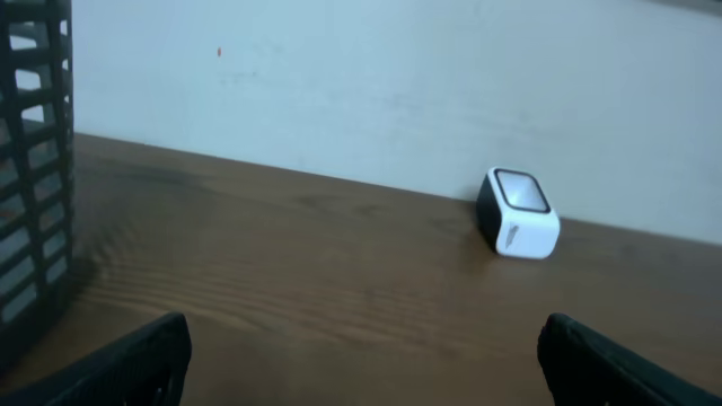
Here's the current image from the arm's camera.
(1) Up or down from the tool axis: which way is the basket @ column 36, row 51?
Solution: The gripper should go up.
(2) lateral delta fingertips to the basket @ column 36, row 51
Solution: From here, 7.5 in to the left.
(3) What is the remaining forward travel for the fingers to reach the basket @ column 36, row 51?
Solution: 6.2 in more.
